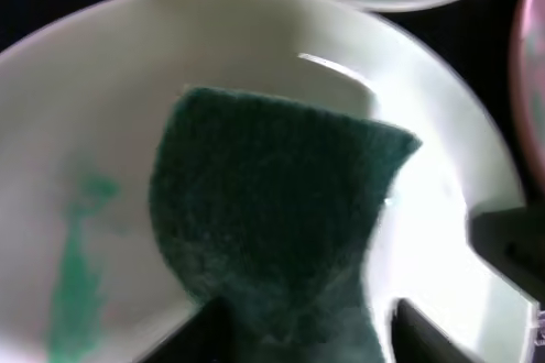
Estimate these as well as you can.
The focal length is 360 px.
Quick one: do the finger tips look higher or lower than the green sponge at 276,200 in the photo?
lower
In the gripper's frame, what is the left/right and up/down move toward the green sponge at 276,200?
0.007 m left and 0.032 m up
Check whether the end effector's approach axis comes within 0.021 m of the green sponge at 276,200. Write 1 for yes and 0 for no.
0
